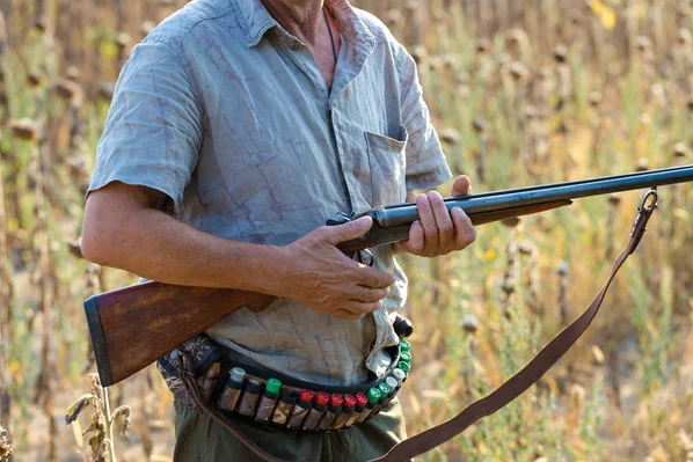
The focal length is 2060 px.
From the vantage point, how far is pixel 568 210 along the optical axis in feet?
29.8

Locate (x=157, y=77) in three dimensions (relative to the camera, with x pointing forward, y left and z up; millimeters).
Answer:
(3828, 352, 286)

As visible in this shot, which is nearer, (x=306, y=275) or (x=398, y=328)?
(x=306, y=275)

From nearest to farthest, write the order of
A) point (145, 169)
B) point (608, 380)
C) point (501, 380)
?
1. point (145, 169)
2. point (501, 380)
3. point (608, 380)

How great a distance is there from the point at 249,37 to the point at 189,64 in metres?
0.19

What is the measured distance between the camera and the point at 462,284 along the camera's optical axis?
7.39 meters

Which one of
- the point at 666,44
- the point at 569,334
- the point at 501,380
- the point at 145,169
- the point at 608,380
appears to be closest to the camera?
the point at 145,169

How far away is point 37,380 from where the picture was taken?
7.76 metres

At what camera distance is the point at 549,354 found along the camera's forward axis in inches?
177

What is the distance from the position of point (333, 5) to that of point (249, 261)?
0.94 metres

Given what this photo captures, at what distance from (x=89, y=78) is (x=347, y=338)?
33.3 ft

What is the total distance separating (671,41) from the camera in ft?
45.8

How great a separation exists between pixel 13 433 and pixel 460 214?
3.00m

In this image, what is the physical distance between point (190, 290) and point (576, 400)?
9.83 feet

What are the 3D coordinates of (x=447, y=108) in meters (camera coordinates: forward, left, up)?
(11.15, -0.55, 0.66)

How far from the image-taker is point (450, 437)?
4223mm

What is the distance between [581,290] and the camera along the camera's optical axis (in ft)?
29.2

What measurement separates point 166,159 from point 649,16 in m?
10.6

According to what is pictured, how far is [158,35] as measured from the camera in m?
3.92

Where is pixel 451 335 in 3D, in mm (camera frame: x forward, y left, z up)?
(8125, -413, -411)

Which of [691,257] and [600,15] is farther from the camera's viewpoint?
[600,15]

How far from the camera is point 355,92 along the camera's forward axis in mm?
4316

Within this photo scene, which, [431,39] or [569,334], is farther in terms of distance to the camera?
[431,39]
